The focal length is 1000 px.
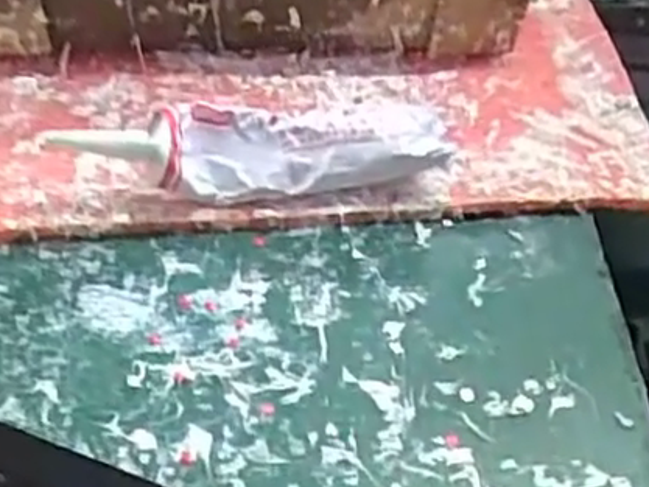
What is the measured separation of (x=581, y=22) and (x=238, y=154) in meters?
0.178

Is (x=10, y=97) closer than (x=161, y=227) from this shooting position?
No

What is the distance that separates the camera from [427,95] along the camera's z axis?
0.378m

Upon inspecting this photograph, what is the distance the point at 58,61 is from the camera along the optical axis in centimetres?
37.0

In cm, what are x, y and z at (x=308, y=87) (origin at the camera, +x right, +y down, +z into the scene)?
(-0.6, -5.8, 37.7)

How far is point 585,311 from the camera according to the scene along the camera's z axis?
0.318 metres

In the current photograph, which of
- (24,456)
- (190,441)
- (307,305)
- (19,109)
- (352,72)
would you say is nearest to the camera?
(24,456)

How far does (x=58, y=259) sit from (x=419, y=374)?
118mm

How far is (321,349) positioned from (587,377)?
0.080 m

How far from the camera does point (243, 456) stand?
10.58 inches

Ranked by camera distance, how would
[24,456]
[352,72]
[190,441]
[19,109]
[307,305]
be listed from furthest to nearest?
[352,72]
[19,109]
[307,305]
[190,441]
[24,456]

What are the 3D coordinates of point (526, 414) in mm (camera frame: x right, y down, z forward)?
(58, 49, 286)

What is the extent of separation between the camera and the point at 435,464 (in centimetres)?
27.2

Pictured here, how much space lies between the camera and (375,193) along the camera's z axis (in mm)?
337

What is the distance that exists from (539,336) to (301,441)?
85 mm

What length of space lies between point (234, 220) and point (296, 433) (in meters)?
0.083

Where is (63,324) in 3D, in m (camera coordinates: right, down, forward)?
(-0.078, 0.024, 0.295)

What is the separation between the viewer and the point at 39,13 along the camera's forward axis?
35.7cm

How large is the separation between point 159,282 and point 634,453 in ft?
0.489

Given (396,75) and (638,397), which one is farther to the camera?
(396,75)

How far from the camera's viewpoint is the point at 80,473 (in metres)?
0.242

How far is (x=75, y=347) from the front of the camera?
0.949ft
